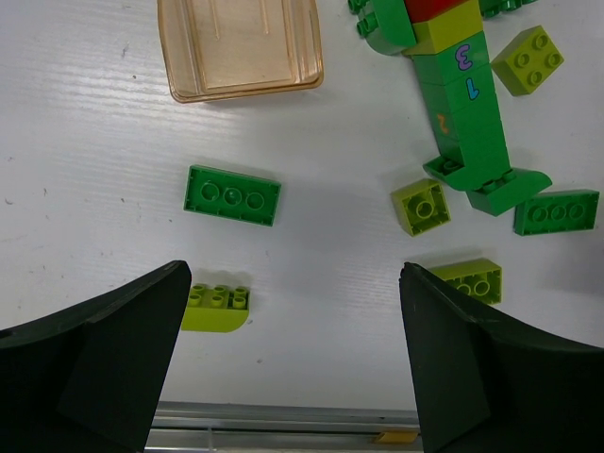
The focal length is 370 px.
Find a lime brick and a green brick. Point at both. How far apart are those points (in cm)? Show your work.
Lime brick: pixel (531, 57), depth ≈ 25.0 cm
Green brick: pixel (217, 192), depth ≈ 26.0 cm
Difference across the image ≈ 23.5 cm
Depth difference = 26.0 - 25.0 = 1.0 cm
Distance = sqrt(difference across the image^2 + depth difference^2) = sqrt(23.5^2 + 1.0^2) = 23.5 cm
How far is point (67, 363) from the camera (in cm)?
7.7
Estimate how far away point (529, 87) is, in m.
0.26
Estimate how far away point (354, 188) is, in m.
0.28
